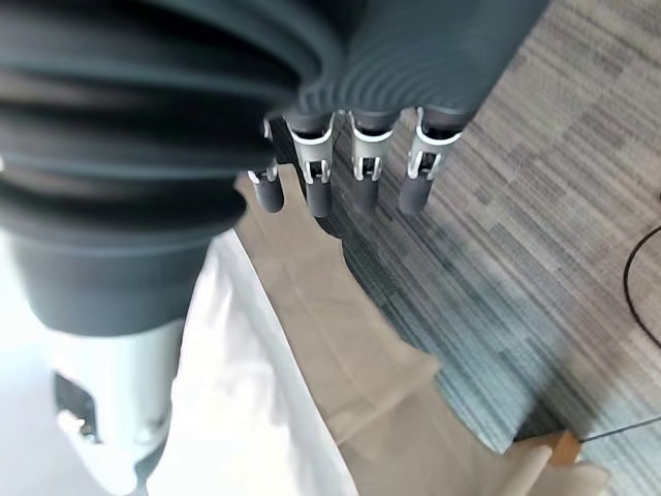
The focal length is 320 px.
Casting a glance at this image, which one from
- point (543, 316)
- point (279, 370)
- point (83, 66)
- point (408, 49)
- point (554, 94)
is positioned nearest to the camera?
point (83, 66)

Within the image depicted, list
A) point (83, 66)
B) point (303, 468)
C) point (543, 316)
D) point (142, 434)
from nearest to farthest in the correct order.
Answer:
point (83, 66) < point (142, 434) < point (303, 468) < point (543, 316)

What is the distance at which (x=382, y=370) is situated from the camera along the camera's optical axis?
49.4 centimetres

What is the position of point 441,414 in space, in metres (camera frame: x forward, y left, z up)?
(0.505, -0.195, -0.234)

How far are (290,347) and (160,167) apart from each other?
43.6 centimetres

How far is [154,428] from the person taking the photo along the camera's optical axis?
98 millimetres

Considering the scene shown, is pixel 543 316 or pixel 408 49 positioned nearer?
pixel 408 49

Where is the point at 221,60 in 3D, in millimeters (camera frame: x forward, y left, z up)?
(52, 15, 32)

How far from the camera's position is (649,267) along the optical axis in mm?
523

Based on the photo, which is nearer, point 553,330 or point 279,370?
point 279,370

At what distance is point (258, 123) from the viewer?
66 millimetres

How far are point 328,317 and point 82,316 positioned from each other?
462 millimetres

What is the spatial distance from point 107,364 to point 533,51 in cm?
77.9

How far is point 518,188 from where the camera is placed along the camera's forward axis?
63.2 centimetres

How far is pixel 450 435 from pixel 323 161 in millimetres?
503

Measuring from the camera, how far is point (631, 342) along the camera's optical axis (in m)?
0.553

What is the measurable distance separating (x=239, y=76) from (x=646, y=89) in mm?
723

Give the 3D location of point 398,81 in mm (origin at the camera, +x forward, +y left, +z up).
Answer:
(80, -20, 44)

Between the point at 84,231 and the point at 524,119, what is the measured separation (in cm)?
74.7

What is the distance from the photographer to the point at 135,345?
0.255ft

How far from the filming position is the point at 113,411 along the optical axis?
8.9cm

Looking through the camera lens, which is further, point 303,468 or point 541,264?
point 541,264

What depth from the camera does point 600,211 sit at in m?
0.555
